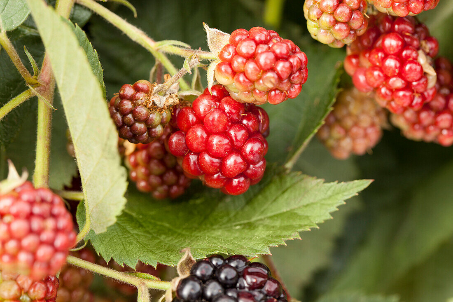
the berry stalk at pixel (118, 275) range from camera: 5 in
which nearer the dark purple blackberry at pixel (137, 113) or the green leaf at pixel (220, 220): the dark purple blackberry
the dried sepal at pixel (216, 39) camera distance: 5 in
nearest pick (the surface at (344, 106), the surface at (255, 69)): the surface at (255, 69)
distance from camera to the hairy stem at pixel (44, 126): 5 in
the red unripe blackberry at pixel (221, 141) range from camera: 5 in
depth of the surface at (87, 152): 4 in
